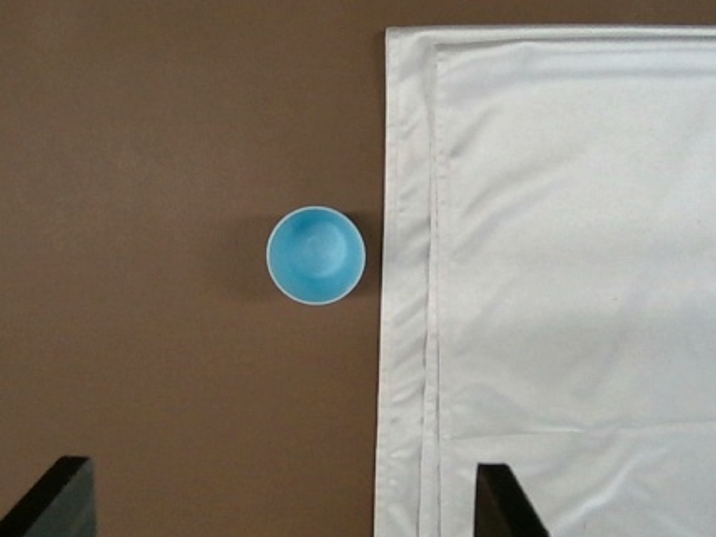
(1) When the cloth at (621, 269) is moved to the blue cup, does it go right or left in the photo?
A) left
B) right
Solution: A
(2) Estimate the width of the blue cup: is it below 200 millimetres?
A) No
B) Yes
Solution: B
